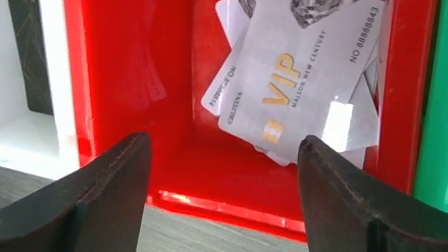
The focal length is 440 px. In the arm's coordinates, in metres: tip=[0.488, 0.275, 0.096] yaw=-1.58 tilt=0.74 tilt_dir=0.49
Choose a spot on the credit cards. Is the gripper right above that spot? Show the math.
Credit cards: at (302, 58)
Going straight down, the gripper lands at: (277, 97)
Gap right in the image ≈ 0.011 m
Gap up in the image ≈ 0.019 m
Image right, in the arm's axes = (cos(yaw), sin(yaw)) = (cos(-1.58), sin(-1.58)) = (-0.009, -1.000)
Image up, in the arm's axes = (-sin(yaw), cos(yaw)) = (1.000, -0.009)
Move = gap right * image right + gap up * image up = 0.011 * (-0.009, -1.000) + 0.019 * (1.000, -0.009) = (0.019, -0.011) m
New position = tip + move = (0.488, 0.275) + (0.019, -0.011) = (0.507, 0.264) m
Length of the move = sqrt(0.019^2 + (-0.011)^2) = 0.022 m
Lined up (within 0.02 m)? 0.022 >= 0.02, so no
